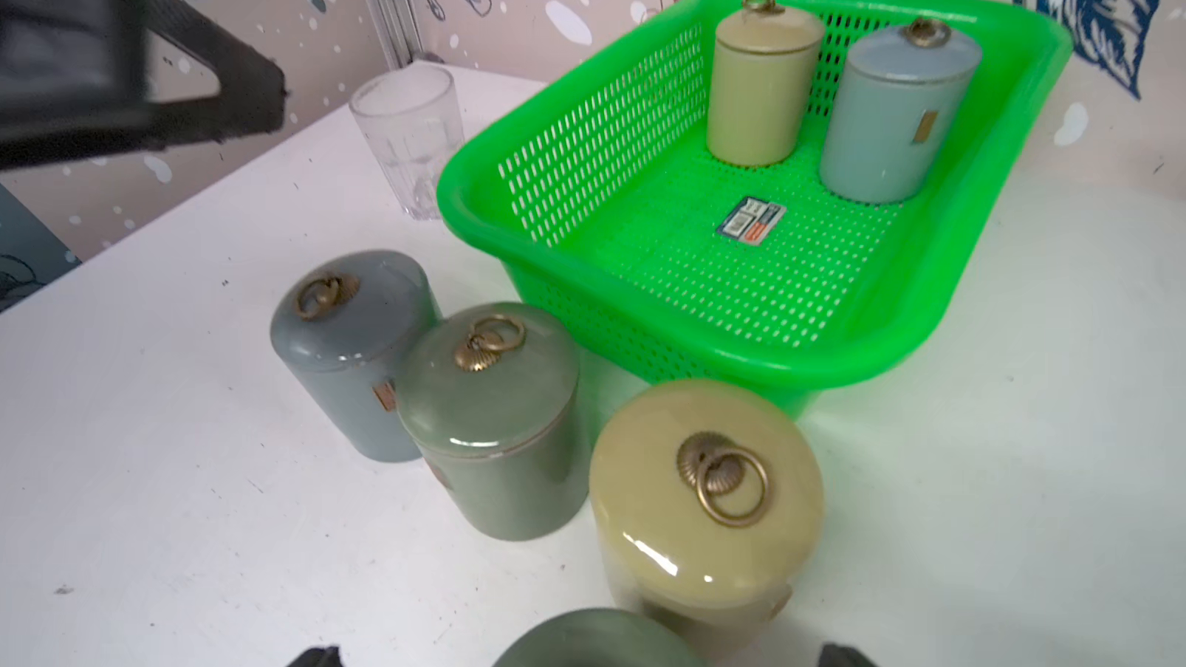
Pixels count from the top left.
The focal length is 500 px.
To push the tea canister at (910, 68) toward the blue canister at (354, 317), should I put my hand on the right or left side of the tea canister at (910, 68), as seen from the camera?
right

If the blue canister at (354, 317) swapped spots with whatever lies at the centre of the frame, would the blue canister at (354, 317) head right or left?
right

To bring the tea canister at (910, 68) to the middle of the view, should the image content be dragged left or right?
left

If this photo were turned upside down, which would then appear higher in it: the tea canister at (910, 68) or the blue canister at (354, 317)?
the blue canister

